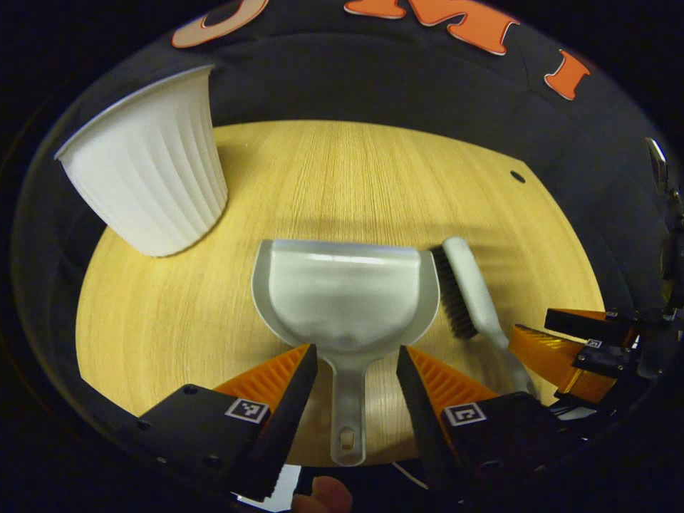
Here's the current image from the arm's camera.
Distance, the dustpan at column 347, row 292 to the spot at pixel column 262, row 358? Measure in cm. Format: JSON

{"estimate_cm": 13.5}

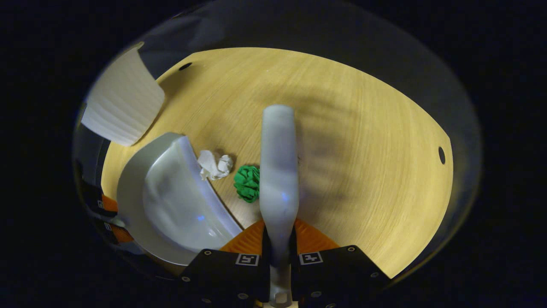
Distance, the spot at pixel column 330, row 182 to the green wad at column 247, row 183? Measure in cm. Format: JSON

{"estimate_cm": 10.6}

